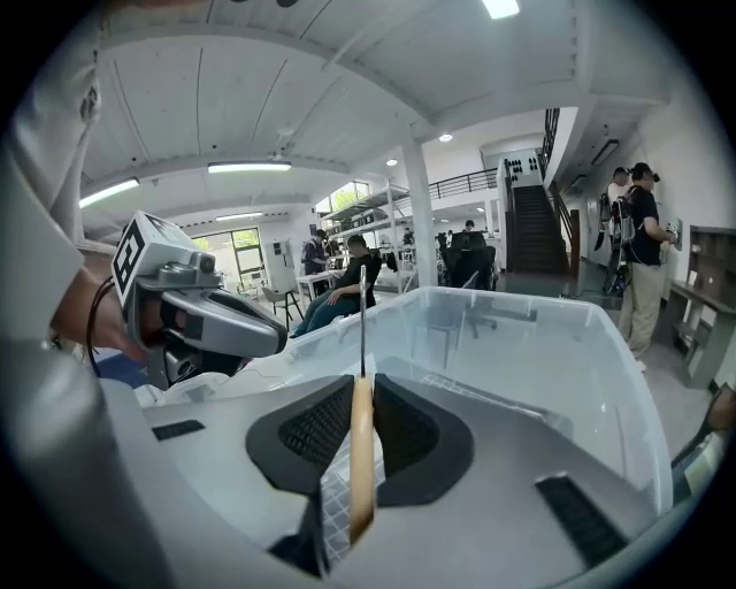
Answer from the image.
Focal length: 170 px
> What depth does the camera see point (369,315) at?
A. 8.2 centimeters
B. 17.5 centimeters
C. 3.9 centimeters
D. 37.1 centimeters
D
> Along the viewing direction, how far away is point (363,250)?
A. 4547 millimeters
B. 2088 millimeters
B
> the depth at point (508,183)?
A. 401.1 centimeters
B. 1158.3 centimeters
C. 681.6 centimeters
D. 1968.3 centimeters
A
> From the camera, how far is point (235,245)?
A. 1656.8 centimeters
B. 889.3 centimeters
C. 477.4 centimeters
C
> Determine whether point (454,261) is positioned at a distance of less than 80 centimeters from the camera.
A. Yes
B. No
B
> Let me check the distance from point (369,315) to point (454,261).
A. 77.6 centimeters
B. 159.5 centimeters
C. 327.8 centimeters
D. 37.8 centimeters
B
